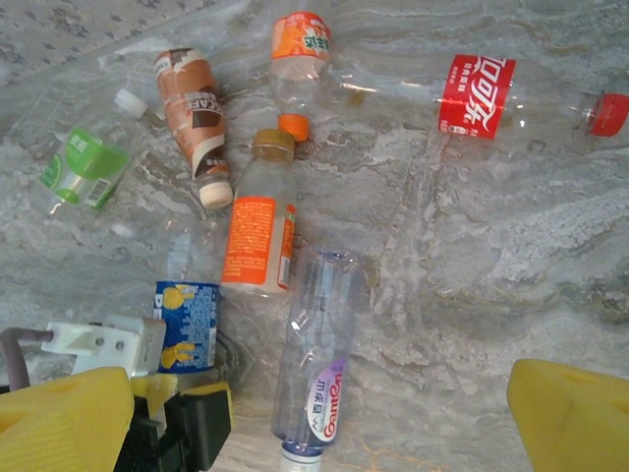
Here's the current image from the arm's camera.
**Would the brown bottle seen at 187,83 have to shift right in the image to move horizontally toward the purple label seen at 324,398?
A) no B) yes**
B

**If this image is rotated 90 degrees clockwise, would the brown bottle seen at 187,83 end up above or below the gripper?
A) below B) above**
B

